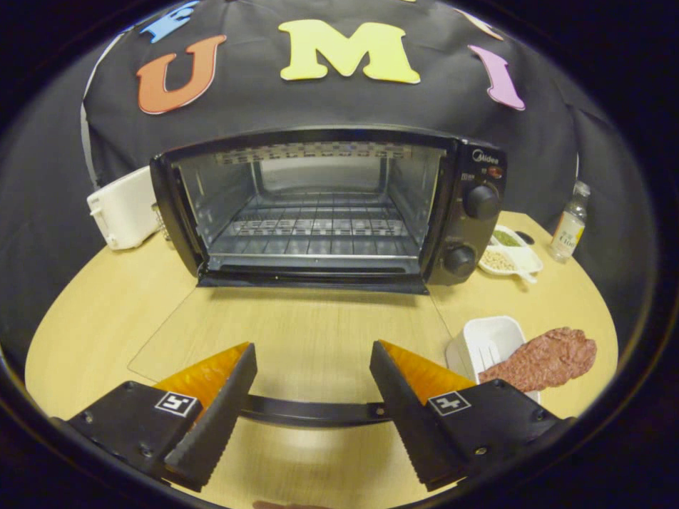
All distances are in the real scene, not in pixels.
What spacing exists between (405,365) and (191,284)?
28.5 centimetres

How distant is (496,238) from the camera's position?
34.6 centimetres

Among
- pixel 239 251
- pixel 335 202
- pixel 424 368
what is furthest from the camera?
pixel 335 202

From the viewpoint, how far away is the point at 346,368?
18.2 centimetres

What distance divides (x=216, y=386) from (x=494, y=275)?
0.359 meters

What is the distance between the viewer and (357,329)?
22.0cm

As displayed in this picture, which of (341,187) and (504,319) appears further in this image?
(341,187)

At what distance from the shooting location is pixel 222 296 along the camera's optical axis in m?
0.250

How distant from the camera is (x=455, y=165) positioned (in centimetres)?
15.8

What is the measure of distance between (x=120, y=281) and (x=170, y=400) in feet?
1.224

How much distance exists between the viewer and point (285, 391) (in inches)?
6.18

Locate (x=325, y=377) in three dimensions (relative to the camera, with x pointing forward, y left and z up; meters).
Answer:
(0.173, 0.009, -0.123)

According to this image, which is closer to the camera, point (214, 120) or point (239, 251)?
point (239, 251)

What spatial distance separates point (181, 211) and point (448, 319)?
0.314 meters

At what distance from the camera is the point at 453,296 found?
0.257 metres

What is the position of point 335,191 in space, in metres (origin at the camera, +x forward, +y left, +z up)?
(0.402, 0.005, 0.131)

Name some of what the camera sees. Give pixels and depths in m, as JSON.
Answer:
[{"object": "pale wooden worktop", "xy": [138, 311], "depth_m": 0.212}, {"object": "toaster oven", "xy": [327, 209], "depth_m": 0.360}, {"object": "small white tray", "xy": [484, 339], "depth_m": 0.181}]

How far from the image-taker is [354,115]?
447mm
